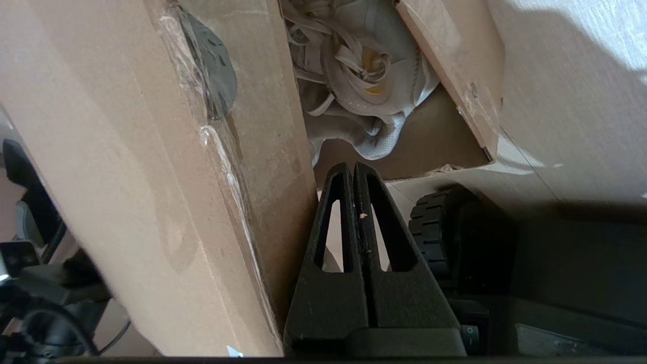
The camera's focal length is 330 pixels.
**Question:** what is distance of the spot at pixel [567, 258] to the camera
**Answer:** Approx. 356 millimetres.

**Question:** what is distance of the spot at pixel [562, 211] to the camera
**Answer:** Approx. 428 millimetres.

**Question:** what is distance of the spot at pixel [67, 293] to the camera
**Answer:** Approx. 330 millimetres.

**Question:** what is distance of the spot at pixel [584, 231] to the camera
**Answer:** Approx. 370 millimetres.

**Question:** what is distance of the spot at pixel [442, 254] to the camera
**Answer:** Approx. 393 millimetres.

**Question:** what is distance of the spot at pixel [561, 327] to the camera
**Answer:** Approx. 303 millimetres.

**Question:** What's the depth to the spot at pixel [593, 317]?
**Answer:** Approx. 297 millimetres.

